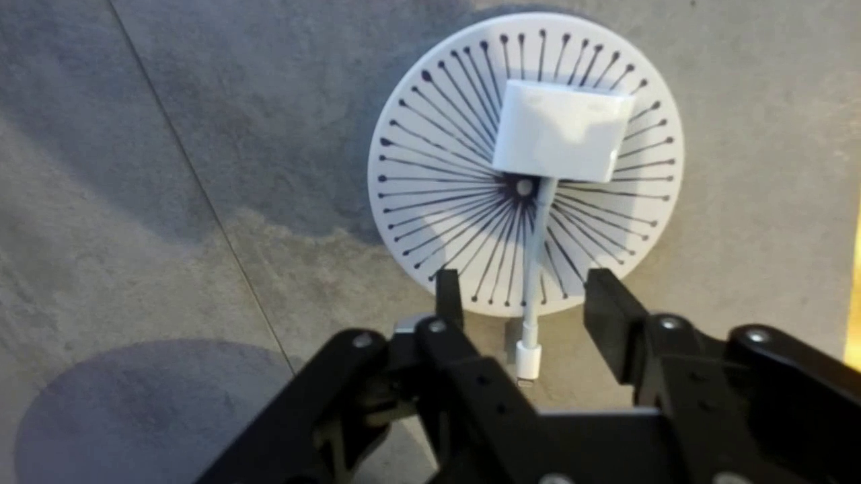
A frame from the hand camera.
To get the white block at (563, 123) out of the picture by the longest sideways route, do I slide it left or right?
A: right
B: left
-> B: left
Was the camera aimed too far left to have the white block at (563, 123) centred?
A: no
B: yes
-> B: yes
Which is safer from a crop that removes the bottom part of the photo, the white block at (563, 123) or the white disc?
A: the white disc
B: the white block
-> B: the white block
